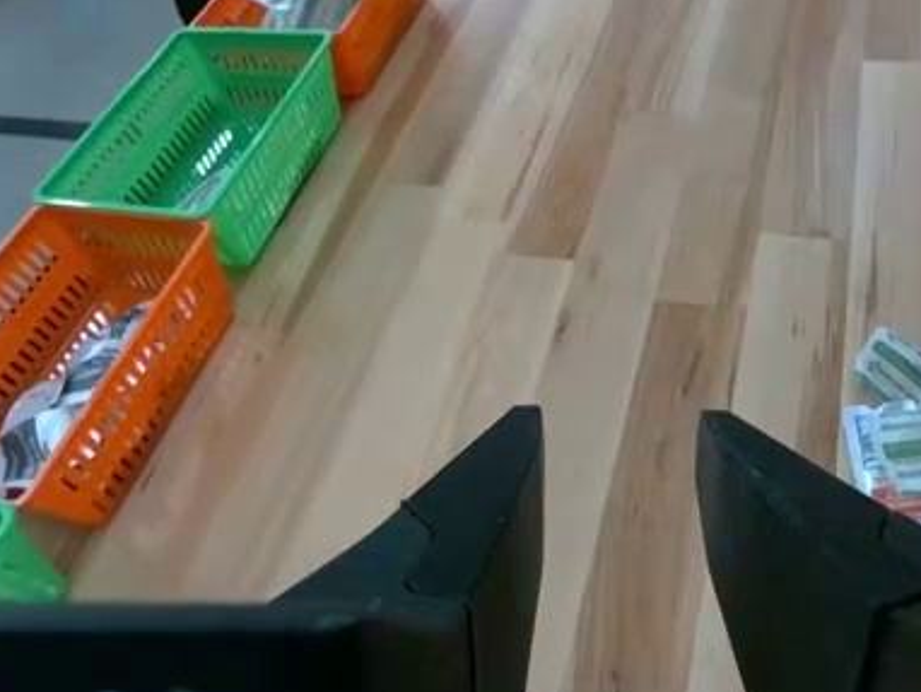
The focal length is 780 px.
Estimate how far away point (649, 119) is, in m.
0.453
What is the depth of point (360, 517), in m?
0.329
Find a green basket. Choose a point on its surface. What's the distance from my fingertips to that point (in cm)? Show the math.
Where the fingertips would meet: pixel (631, 456), depth ~ 11.0 cm
Green basket: pixel (196, 131), depth ~ 49.0 cm
Ahead = object depth - fingertip depth = 49.0 - 11.0 = 38.0 cm
Right of the fingertips ~ -23.9 cm
Down from the fingertips ~ -13.8 cm
Total distance = sqrt(ahead**2 + right**2 + down**2) = sqrt(38.0**2 + (-23.9)**2 + (-13.8)**2) = 47.0 cm
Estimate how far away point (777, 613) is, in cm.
7.8
